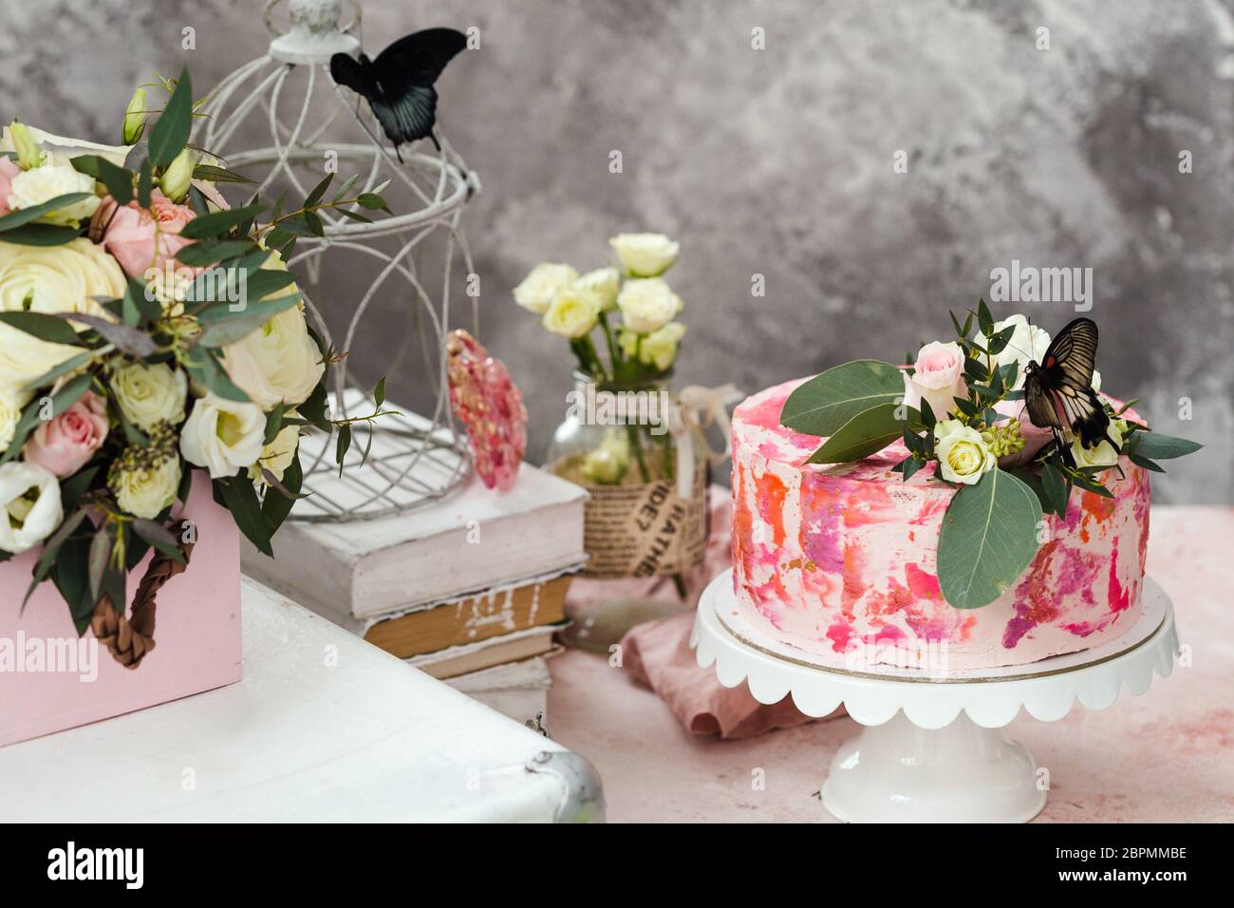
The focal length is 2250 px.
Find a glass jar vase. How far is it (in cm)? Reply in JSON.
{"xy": [633, 501], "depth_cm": 136.8}
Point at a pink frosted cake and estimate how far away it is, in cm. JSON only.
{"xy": [888, 547], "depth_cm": 106.6}
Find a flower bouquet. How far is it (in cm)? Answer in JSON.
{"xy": [987, 438], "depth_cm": 104.4}
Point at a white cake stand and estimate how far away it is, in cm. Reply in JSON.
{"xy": [930, 711], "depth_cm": 106.6}
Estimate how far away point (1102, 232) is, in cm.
176.5
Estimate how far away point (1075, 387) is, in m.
1.032
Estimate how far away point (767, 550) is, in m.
1.111
